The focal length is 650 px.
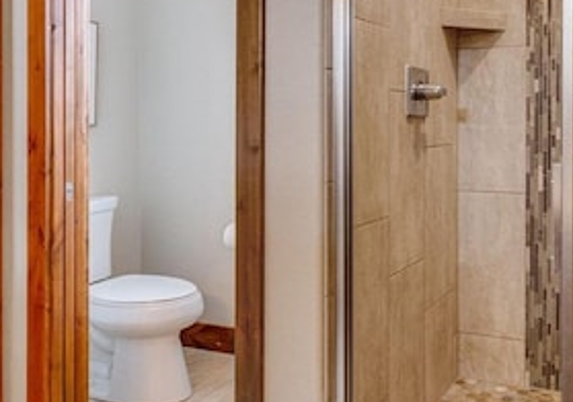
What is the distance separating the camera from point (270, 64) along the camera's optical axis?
5.43 feet

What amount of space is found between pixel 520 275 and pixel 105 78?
2.34 m

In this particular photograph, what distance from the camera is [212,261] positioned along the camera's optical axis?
3.39 m

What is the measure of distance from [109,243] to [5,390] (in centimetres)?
107

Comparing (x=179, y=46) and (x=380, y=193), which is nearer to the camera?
(x=380, y=193)

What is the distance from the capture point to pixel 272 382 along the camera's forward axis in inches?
68.3

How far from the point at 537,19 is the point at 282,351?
3.47 ft

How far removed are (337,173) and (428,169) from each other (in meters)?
0.31

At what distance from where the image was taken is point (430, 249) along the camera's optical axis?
1.83m

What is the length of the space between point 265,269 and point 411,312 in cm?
43

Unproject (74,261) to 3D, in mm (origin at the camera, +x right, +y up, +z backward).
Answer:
(-633, -177, -2234)

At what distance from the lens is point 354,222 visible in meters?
1.67

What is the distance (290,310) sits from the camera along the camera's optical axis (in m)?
1.69

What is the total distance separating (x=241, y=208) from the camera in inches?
67.8

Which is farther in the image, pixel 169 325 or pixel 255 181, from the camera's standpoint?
pixel 169 325

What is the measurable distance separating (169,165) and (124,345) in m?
1.01

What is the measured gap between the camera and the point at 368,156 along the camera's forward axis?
5.52ft

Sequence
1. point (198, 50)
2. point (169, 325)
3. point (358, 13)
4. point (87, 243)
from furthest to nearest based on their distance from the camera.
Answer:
point (198, 50)
point (169, 325)
point (87, 243)
point (358, 13)

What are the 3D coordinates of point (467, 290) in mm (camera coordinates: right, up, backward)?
(526, -260, -1849)

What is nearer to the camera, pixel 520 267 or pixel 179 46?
pixel 520 267

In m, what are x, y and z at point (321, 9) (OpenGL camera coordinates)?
(0.09, 0.47, -1.58)

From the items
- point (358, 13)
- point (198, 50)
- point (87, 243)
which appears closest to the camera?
point (358, 13)

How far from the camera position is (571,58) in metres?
0.94
